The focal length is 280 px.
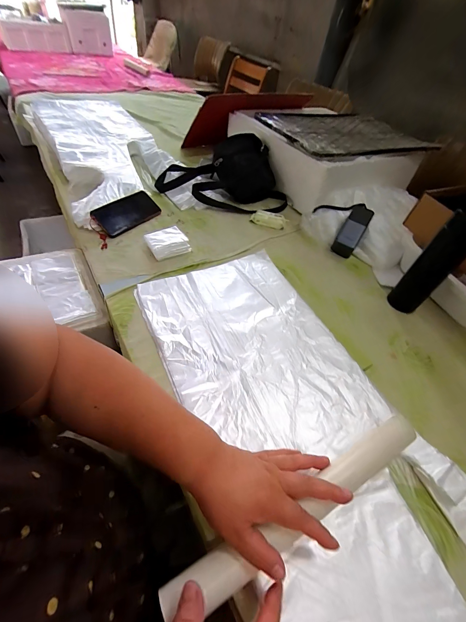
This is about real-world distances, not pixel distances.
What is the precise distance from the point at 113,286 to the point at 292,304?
360 mm

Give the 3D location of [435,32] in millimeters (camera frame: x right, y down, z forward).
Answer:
(941, -1289, 1286)

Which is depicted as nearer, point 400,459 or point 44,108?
point 400,459

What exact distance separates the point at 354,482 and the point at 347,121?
106.2 cm

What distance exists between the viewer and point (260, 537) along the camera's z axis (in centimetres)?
27.8

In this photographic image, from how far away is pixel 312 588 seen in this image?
297mm

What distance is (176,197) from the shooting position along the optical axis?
0.803 meters

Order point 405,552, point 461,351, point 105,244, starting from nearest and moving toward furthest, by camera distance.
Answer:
point 405,552
point 461,351
point 105,244

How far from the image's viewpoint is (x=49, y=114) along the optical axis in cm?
103.7

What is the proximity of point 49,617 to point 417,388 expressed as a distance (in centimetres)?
54.1

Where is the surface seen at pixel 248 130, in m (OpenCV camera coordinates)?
(0.047, -0.531, 0.815)

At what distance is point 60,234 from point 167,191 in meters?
0.770

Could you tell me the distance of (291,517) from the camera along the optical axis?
0.943 ft

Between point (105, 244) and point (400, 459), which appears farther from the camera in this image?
point (105, 244)

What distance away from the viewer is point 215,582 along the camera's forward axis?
272 millimetres

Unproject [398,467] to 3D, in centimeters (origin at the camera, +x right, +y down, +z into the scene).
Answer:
(23.5, 22.2, 39.3)

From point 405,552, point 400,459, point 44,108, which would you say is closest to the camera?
point 405,552

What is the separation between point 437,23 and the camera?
1.259 metres

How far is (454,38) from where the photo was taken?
128.9 cm

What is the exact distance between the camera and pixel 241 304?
0.559 meters

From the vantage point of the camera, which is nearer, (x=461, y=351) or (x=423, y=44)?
(x=461, y=351)

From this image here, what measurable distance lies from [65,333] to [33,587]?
0.689 feet

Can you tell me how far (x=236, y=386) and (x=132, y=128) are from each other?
3.564 ft
